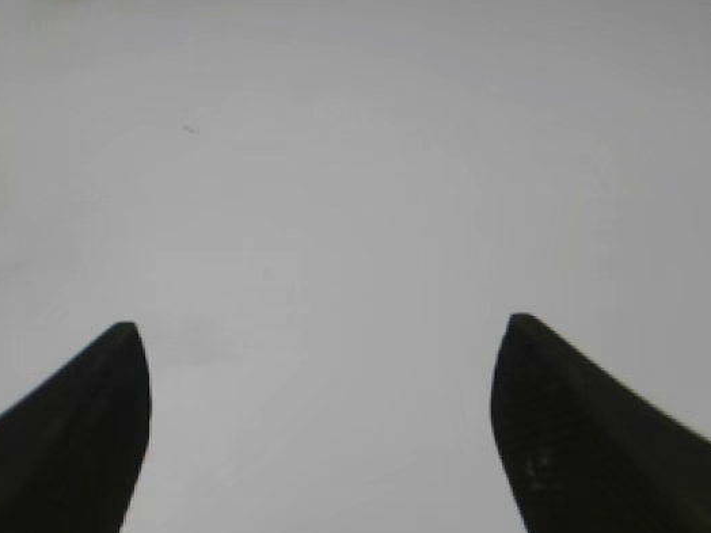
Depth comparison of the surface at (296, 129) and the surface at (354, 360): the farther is the surface at (296, 129).
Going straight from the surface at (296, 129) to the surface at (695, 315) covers 268 millimetres.
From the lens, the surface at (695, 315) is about 385 millimetres away.
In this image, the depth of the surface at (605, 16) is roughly 553 millimetres.
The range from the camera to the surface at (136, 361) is 111 millimetres.
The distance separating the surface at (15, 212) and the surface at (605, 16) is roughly 473 millimetres.
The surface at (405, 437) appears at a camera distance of 331 millimetres.
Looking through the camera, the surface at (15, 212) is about 393 millimetres away.
